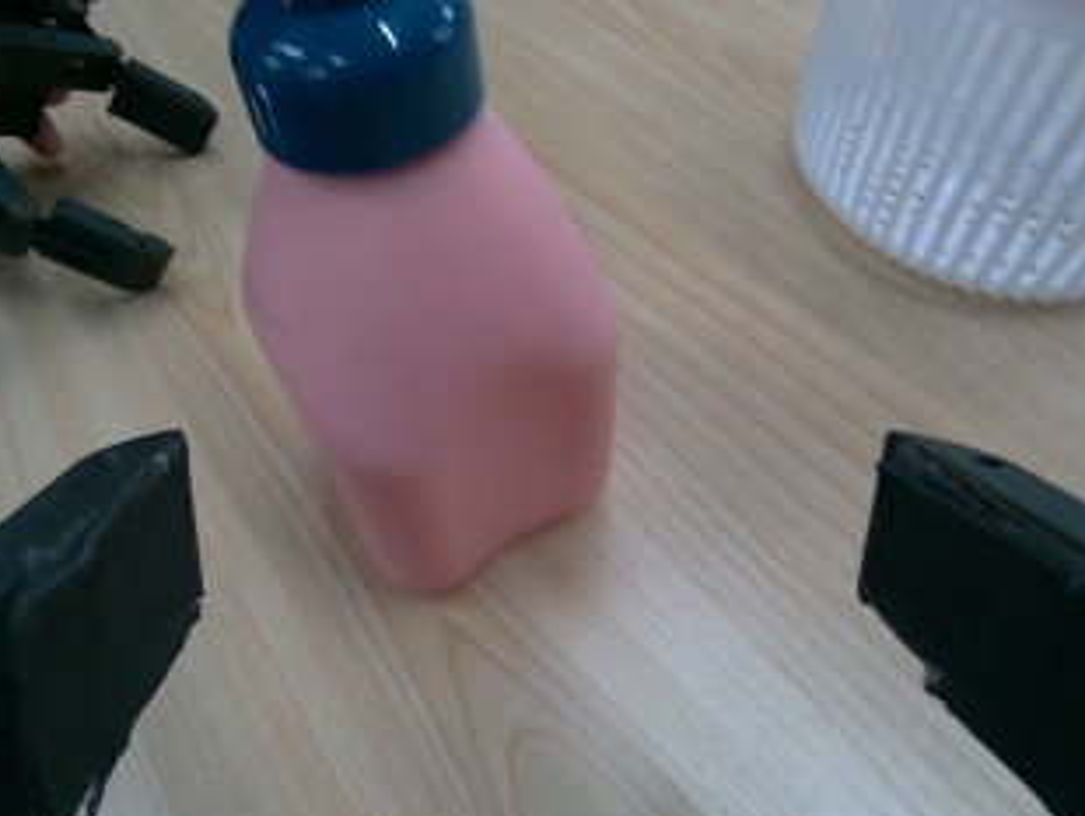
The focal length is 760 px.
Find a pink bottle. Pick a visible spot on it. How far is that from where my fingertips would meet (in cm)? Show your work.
Where the fingertips would meet: pixel (520, 478), depth ~ 11.2 cm
Pink bottle: pixel (439, 376), depth ~ 13.2 cm
Forward = object depth - fingertip depth = 13.2 - 11.2 = 2.0 cm
Right of the fingertips ~ -1.2 cm
Down from the fingertips ~ -1.6 cm
Distance = sqrt(forward**2 + right**2 + down**2) = sqrt(2.0**2 + (-1.2)**2 + (-1.6)**2) = 2.8 cm
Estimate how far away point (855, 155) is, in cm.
22.2
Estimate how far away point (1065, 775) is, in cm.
6.9
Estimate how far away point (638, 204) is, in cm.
26.9
